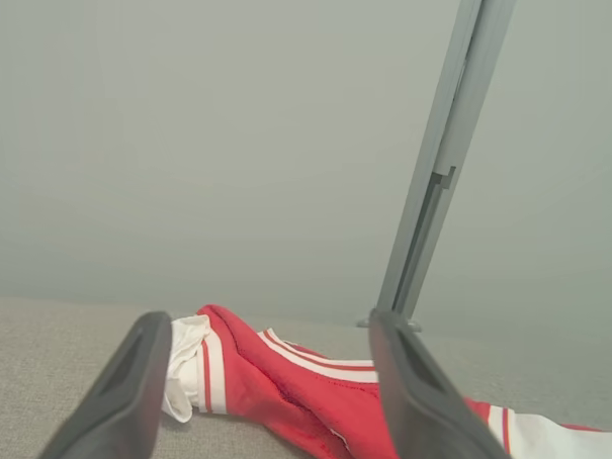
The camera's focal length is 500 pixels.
[INFO] how much farther the surface at 423,306 is than the surface at 348,25: 17 cm
[INFO] range the surface at 71,241 to the surface at 423,306: 55 cm
[INFO] sensor-to-surface at 429,222 distance: 78 cm
[INFO] the surface at 71,241 depth from viewpoint: 67 cm
[INFO] lens-to-surface at 18,354 distance: 34 cm
